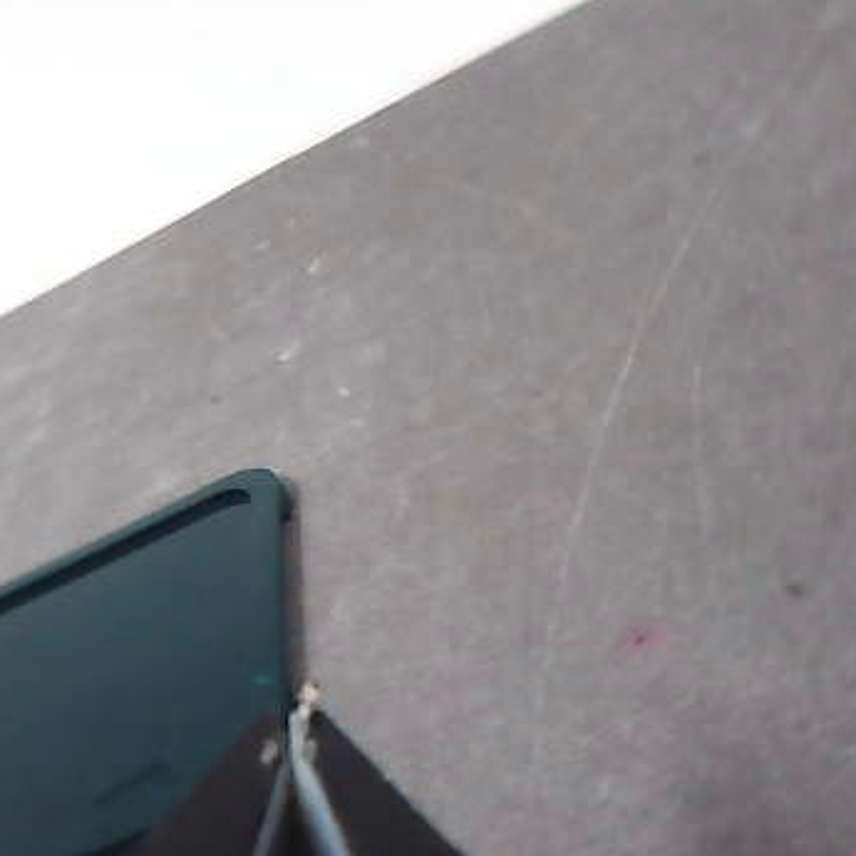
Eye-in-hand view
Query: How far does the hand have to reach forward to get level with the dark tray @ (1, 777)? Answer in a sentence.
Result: Along the tool axis, the dark tray @ (1, 777) sits beyond the tool tip by 20.0 centimeters.
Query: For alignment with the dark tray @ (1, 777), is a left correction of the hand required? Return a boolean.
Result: true
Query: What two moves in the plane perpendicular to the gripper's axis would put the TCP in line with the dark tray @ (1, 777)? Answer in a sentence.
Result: In the tool frame, pointing the fingers straight at the dark tray @ (1, 777) calls for a shift of 9.3 centimeters to the left and 13.3 centimeters down.
